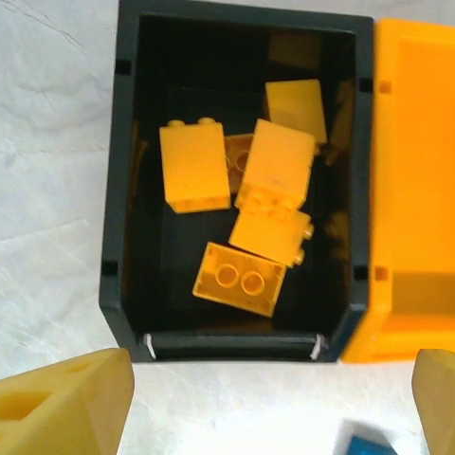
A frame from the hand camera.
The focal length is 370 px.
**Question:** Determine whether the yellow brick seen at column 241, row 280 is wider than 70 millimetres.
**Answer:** No

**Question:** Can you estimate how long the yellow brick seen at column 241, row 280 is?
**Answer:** 48 millimetres

